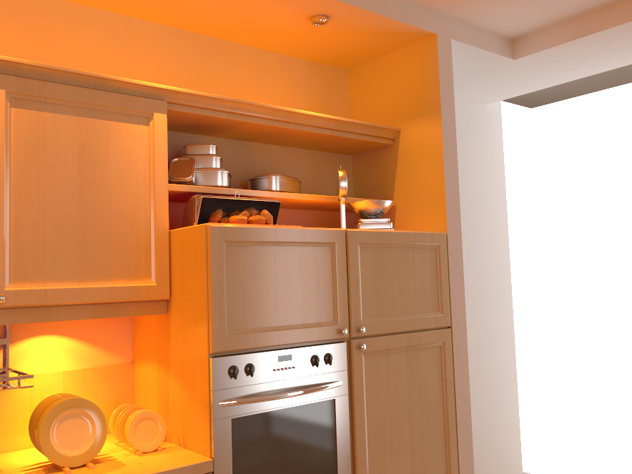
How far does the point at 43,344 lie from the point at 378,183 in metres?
1.68

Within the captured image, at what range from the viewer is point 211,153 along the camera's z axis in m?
2.54

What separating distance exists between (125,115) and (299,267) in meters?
0.81

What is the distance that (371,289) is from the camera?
2498 millimetres

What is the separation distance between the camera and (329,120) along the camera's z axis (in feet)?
9.08

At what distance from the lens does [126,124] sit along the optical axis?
2.19m

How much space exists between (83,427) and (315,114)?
1.51 metres

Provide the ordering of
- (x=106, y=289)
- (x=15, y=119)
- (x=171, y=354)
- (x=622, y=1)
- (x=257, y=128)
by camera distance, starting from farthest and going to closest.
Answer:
1. (x=622, y=1)
2. (x=257, y=128)
3. (x=171, y=354)
4. (x=106, y=289)
5. (x=15, y=119)

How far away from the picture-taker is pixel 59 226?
2.02 m

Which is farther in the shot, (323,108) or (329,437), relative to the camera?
(323,108)

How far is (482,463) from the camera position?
3.79m

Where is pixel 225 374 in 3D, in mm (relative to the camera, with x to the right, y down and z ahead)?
(-291, 444, 2047)

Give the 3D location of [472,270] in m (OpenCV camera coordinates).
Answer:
(0.95, 0.20, 3.87)

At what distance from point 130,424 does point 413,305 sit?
120 cm

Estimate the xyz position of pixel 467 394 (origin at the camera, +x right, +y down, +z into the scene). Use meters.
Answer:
(0.67, 0.69, 2.81)

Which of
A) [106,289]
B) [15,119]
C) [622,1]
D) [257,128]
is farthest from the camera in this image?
[622,1]

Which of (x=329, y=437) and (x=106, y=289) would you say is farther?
(x=329, y=437)

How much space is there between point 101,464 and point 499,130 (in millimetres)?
3204

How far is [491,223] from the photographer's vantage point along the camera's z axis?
4.03 metres

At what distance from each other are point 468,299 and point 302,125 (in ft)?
5.61

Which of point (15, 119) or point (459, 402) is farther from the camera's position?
point (459, 402)

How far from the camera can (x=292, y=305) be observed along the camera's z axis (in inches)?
88.4

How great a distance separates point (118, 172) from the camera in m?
2.15
